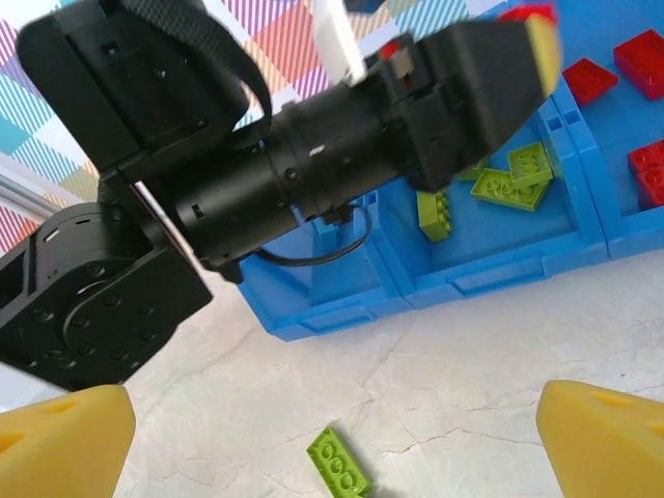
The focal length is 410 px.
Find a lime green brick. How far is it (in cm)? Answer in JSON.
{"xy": [494, 187], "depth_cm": 39.9}
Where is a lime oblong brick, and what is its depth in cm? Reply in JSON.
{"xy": [344, 477], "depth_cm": 34.6}
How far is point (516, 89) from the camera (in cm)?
18.1
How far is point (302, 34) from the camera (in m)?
0.56
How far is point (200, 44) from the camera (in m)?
0.14
